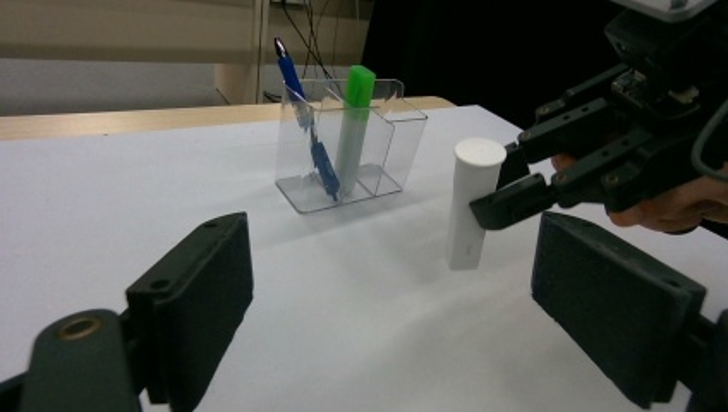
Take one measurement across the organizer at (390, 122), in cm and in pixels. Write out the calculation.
True span ~ 13.3 cm
Edges: (279, 145), (418, 145)
Span in the image = 418 - 279 = 139 px
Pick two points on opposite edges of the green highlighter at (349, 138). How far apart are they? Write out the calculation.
True span ~ 10.1 cm
Edges: (341, 183), (363, 67)
Span in the image = sqrt((363 - 341)**2 + (183 - 67)**2) = 118 px
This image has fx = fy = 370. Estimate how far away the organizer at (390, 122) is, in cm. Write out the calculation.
Depth = focal length * true span / span in the image = 370 * 13.3 / 139 = 35.4 cm
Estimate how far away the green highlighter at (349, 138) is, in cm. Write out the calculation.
Depth = focal length * true span / span in the image = 370 * 10.1 / 118 = 31.7 cm
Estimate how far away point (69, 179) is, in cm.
31.1
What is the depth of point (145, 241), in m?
0.28
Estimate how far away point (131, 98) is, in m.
1.94
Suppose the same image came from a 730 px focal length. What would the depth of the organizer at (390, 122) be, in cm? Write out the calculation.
Depth = focal length * true span / span in the image = 730 * 13.3 / 139 = 69.8 cm
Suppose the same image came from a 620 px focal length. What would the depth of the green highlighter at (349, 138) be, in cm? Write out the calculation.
Depth = focal length * true span / span in the image = 620 * 10.1 / 118 = 53.1 cm
